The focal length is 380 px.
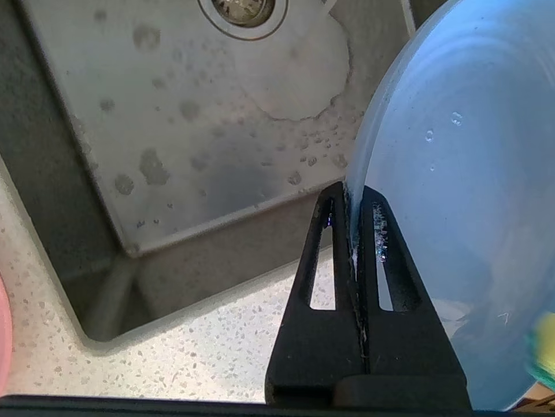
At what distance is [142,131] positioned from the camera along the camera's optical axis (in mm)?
456

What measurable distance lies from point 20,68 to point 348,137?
38.1 cm

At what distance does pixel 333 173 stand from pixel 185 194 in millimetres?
204

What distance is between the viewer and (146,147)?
45.9 cm

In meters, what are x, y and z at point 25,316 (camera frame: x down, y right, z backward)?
(0.067, -0.156, -0.245)

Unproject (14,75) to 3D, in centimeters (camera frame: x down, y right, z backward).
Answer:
(-11.2, -22.0, -33.6)

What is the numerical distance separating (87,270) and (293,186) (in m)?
0.273

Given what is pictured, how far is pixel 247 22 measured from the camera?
0.488m

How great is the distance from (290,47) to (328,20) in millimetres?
72

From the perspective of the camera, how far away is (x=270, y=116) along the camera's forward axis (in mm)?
504

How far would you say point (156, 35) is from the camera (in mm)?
454

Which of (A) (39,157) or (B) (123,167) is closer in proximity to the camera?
(A) (39,157)

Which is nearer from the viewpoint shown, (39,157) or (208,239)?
(39,157)

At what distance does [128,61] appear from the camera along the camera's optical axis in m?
0.447

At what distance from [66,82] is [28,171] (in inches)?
7.42

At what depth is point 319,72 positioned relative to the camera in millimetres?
523

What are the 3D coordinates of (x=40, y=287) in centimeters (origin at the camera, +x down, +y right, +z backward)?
(5.0, -14.8, -24.7)

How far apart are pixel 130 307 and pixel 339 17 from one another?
45.7 cm

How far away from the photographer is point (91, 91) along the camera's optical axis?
0.437 meters

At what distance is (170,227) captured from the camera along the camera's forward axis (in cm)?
47.3
